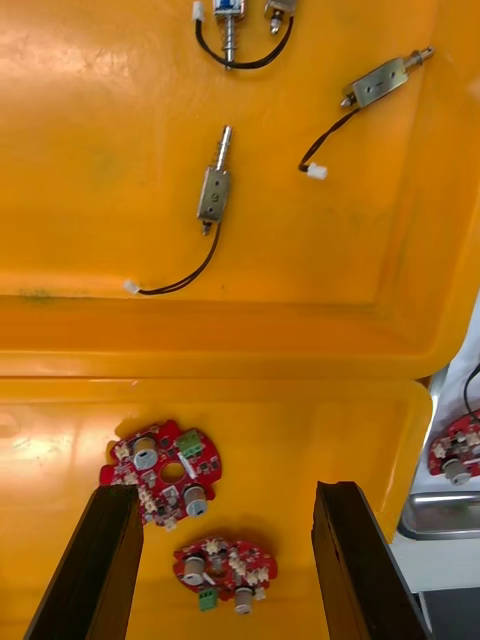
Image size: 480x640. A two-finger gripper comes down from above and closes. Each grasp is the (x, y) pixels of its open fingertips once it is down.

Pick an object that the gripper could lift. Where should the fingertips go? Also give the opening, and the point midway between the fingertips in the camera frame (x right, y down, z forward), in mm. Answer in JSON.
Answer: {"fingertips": [[187, 166], [247, 182]], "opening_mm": 36, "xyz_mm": [-7, -79, 230]}

